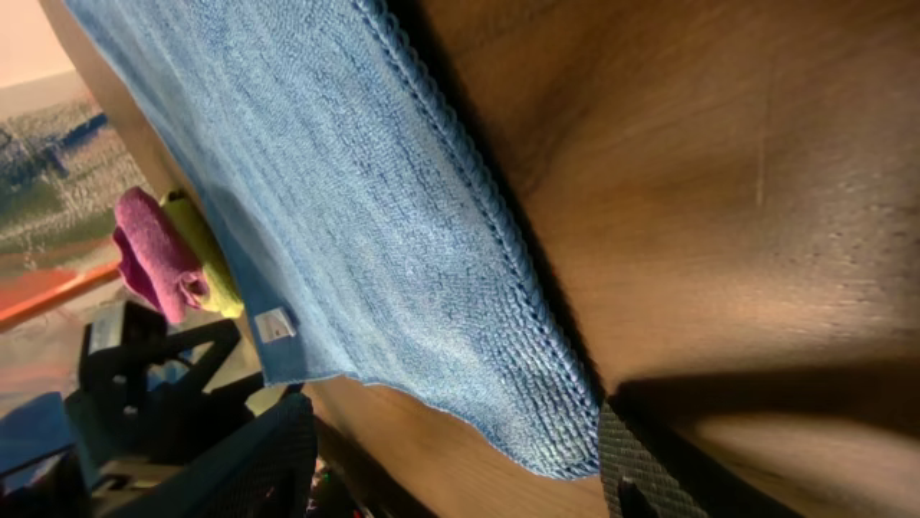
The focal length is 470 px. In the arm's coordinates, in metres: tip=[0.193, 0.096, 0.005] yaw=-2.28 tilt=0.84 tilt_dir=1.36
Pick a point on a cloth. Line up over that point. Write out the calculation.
Cloth: at (302, 117)
Going straight down, the gripper lands at: (516, 369)
Error right in the image: about -0.083 m
Error up in the image: about 0.028 m
Image right, in the arm's axes = (cos(yaw), sin(yaw)) = (cos(-2.28), sin(-2.28)) = (-0.651, -0.759)
Image up, in the arm's axes = (-sin(yaw), cos(yaw)) = (0.759, -0.651)
Move = error right * image right + error up * image up = -0.083 * (-0.651, -0.759) + 0.028 * (0.759, -0.651) = (0.075, 0.045) m
New position = tip + move = (0.193, 0.096) + (0.075, 0.045) = (0.268, 0.141) m
Length of the move = sqrt(0.075^2 + 0.045^2) = 0.087 m
Lined up to begin with (within 0.02 m)? 0.087 >= 0.02, so no
